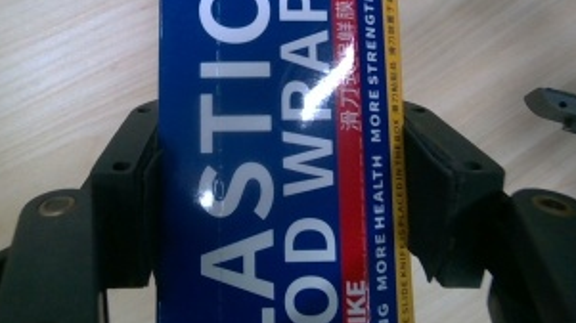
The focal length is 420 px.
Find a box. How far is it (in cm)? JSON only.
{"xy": [284, 257], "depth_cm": 8.2}
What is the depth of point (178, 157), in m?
0.085
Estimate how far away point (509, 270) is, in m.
0.064
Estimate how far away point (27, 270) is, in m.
0.053
